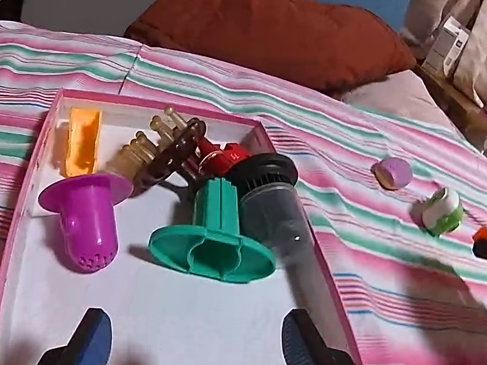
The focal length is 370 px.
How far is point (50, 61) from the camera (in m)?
0.373
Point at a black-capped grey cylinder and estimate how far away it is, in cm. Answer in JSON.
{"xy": [276, 200], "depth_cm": 22.6}
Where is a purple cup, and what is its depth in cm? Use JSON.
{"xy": [84, 217], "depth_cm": 18.8}
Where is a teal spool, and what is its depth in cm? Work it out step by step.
Position in the image: (212, 241)
Edges: (166, 267), (240, 226)
Apparent span = √((240 - 166)² + (267 - 226)²) = 85 px
Actual span ≈ 5.0 cm
Distance from the camera = focal length × actual span / apparent span = 370 × 5.0 / 85 = 21.8 cm
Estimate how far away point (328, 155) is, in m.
0.379
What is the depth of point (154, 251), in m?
0.209
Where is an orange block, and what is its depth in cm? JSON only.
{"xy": [81, 136], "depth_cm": 27.2}
